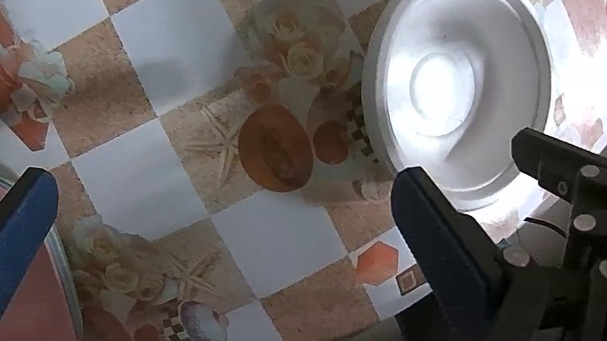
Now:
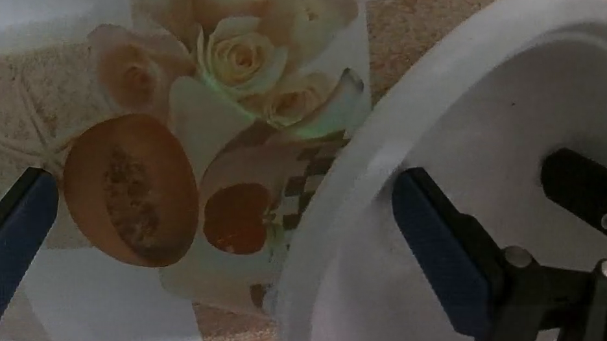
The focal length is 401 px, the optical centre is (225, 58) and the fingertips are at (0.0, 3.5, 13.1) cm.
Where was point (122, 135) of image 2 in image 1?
[262, 117]
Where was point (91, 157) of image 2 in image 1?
[250, 135]
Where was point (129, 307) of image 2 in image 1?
[289, 227]
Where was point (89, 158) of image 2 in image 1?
[249, 136]
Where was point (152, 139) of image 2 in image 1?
[276, 114]
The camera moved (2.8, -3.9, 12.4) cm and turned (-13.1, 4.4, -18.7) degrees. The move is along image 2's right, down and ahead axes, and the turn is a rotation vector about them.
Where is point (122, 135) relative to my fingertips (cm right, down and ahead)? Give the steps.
Same point in image 1: (262, 117)
Lens distortion: small
Without the rotation = (262, 117) rotated by (13.1, -4.4, 18.7) degrees = (226, 30)
Disparity in y = 30 - 135 = -105 px
Pixels from centre = 30 - 58 = -28 px
Depth = (focal length × move down - pixels from centre × move ahead) / disparity = (401 × (-3.9) - (-28) × 12.4) / (-105) = (-1563.9 - (-347.2)) / (-105) = -1216.7 / (-105) = 11.6 cm
Right of the camera ≈ -3.1 cm
Down from the camera ≈ 2.3 cm
From the fingertips = (right, down, depth) - fingertips = (-3.1, 2.3, 11.6) - (0.0, 3.5, 13.1) = (-3.1, -1.2, -1.5) cm
Between the fingers? maybe
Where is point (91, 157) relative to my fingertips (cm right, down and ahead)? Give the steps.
Same point in image 1: (250, 135)
Lens distortion: small
Without the rotation = (250, 135) rotated by (13.1, -4.4, 18.7) degrees = (209, 43)
Disparity in x = 209 - 91 = 118 px
Pixels from centre = 209 - 225 = -16 px
Depth = (focal length × move right - pixels from centre × move ahead) / disparity = (401 × 2.8 - (-16) × 12.4) / 118 = (1122.8 - (-198.4)) / 118 = 1321.2 / 118 = 11.2 cm
Right of the camera ≈ -4.0 cm
Down from the camera ≈ 3.0 cm
From the fingertips = (right, down, depth) - fingertips = (-4.0, 3.0, 11.2) - (0.0, 3.5, 13.1) = (-4.0, -0.5, -1.9) cm
Between the fingers? maybe
